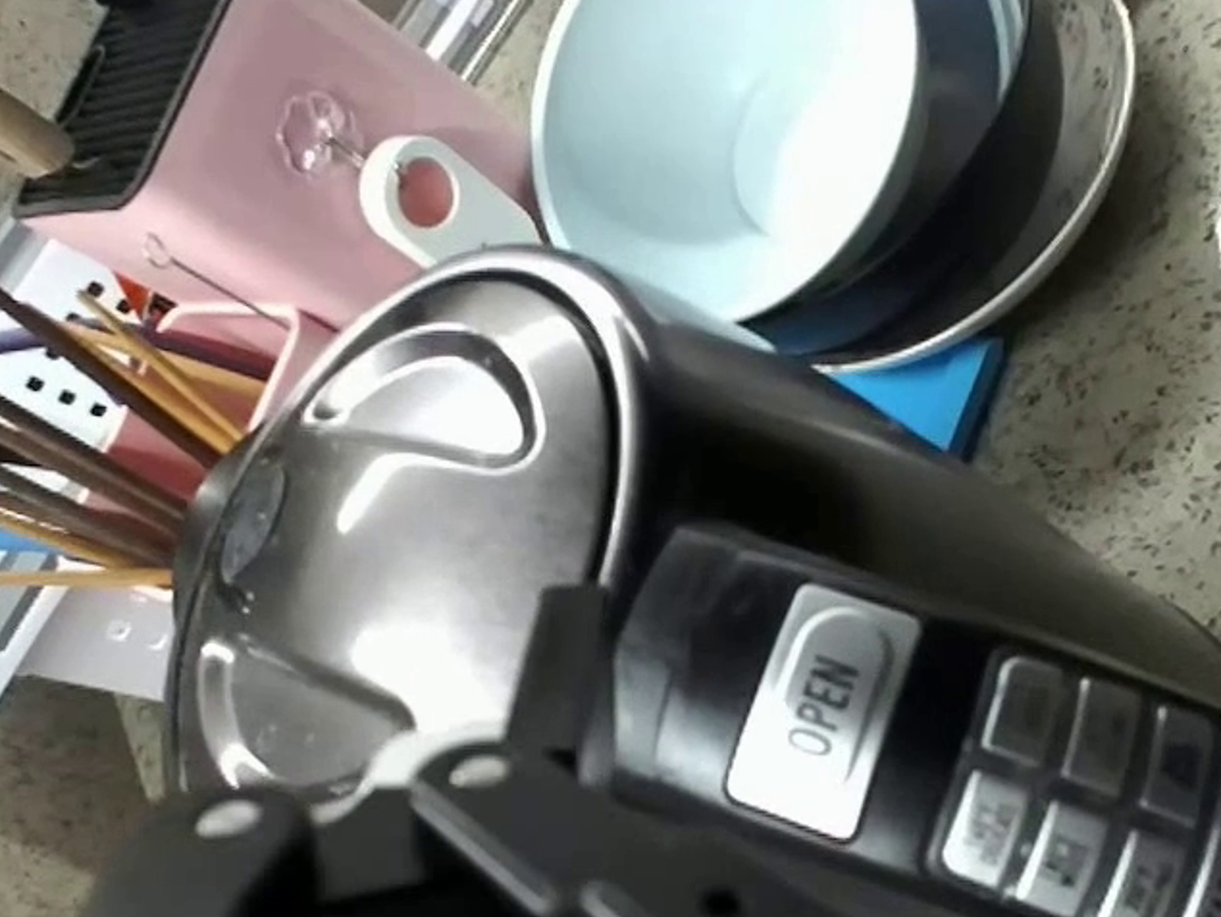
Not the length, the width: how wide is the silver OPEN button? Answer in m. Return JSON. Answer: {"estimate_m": 0.017}
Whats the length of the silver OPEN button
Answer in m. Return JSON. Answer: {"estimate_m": 0.029}
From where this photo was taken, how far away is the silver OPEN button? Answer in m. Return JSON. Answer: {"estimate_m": 0.177}
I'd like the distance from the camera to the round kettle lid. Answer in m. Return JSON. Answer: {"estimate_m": 0.220}
